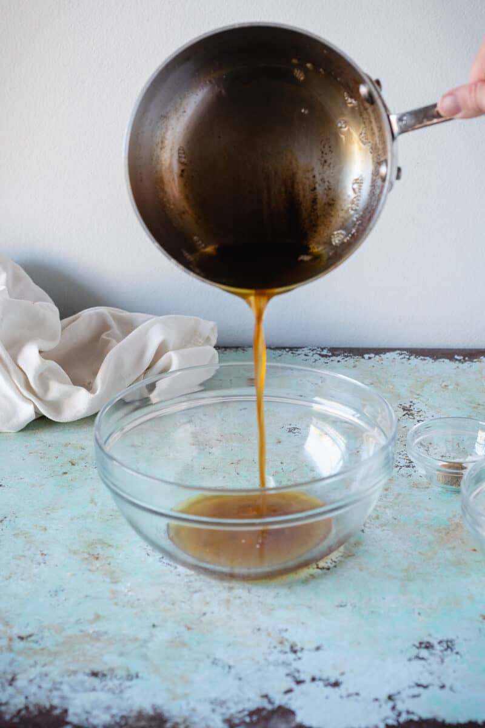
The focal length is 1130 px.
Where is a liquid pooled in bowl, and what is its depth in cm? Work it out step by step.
Pixel: (248, 539)
Endpoints: (170, 532), (331, 528)
Span in pixels = sqrt((331 - 170)^2 + (532 - 528)^2) = 161 px
Real span ≈ 10.3 cm
Depth = focal length * real span / span in pixels = 1130 * 10.3 / 161 = 72.3 cm
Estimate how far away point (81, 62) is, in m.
1.012
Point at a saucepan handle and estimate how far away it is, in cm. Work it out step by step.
Pixel: (416, 119)
Endpoints: (390, 124), (450, 117)
Span in pixels = sqrt((450 - 390)^2 + (124 - 117)^2) = 60 px
Real span ≈ 3.7 cm
Depth = focal length * real span / span in pixels = 1130 * 3.7 / 60 = 69.7 cm
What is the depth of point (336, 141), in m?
0.730
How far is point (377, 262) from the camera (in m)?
1.083
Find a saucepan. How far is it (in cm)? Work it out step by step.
Pixel: (263, 156)
Endpoints: (130, 190), (438, 112)
Span in pixels = sqrt((438 - 130)^2 + (190 - 112)^2) = 318 px
Real span ≈ 20.7 cm
Depth = focal length * real span / span in pixels = 1130 * 20.7 / 318 = 73.6 cm
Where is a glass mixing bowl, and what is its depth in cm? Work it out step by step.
Pixel: (217, 463)
Endpoints: (99, 466), (391, 463)
Span in pixels = sqrt((391 - 99)^2 + (466 - 463)^2) = 292 px
Real span ≈ 21.8 cm
Depth = focal length * real span / span in pixels = 1130 * 21.8 / 292 = 84.4 cm
